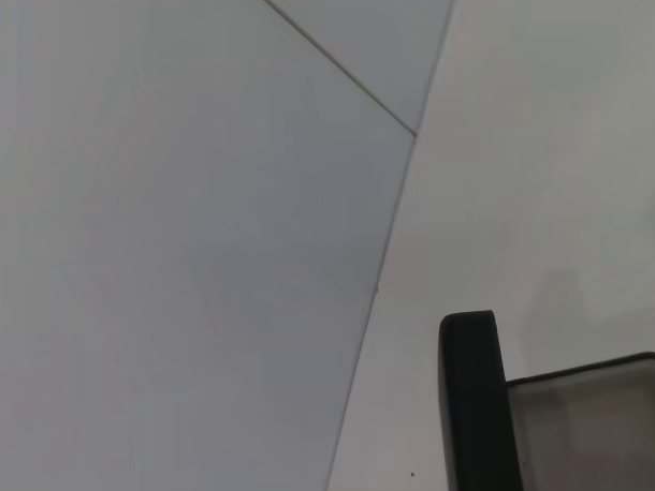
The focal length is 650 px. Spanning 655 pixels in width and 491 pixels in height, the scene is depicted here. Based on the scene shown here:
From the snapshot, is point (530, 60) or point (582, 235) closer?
point (582, 235)

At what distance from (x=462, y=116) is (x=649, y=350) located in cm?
25.3

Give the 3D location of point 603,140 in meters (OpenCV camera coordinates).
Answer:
(0.179, -0.068, 0.431)

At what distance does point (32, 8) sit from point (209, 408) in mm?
236

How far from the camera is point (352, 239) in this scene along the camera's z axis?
49.4 centimetres

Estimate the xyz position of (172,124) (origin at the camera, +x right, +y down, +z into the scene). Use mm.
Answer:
(-90, -70, 379)

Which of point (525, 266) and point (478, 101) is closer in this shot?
point (525, 266)

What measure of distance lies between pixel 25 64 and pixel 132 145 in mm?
65

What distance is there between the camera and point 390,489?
1.388 feet

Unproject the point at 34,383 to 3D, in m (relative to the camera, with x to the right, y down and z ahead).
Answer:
(-0.139, 0.066, 0.312)

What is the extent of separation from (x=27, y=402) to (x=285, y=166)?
0.715 ft

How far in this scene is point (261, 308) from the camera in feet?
1.387

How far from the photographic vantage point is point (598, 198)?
0.414 metres

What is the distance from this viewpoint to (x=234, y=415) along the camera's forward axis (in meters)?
0.400

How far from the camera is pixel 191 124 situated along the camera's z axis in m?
0.390

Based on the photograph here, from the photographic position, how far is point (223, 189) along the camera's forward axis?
1.328ft

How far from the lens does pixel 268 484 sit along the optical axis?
418 millimetres

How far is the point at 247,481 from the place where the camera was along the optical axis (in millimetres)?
405

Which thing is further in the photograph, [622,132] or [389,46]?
[389,46]

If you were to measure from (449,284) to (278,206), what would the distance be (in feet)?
0.438

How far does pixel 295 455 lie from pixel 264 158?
0.656 feet
